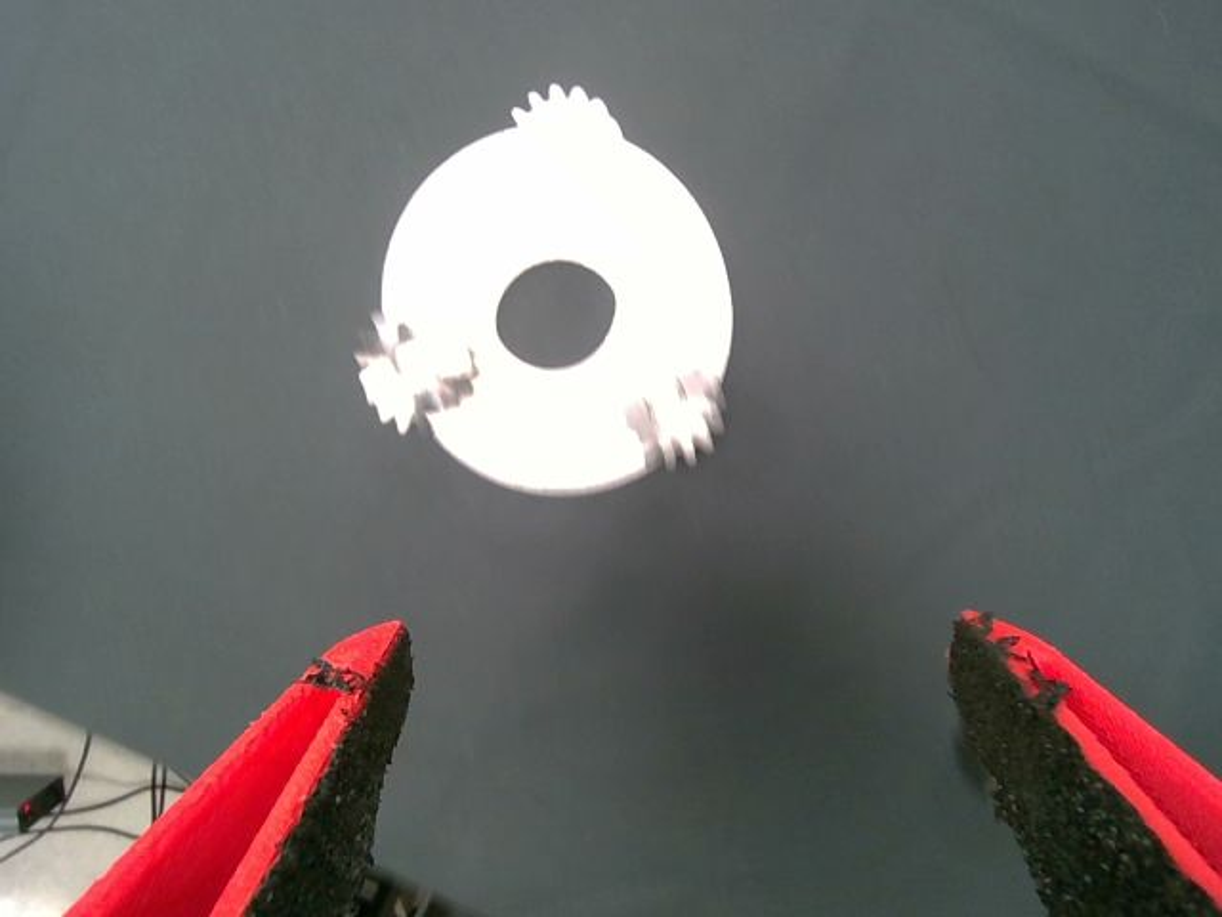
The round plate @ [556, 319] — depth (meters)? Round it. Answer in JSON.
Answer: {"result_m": 0.31}
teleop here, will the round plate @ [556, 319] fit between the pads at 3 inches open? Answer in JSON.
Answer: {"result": false}
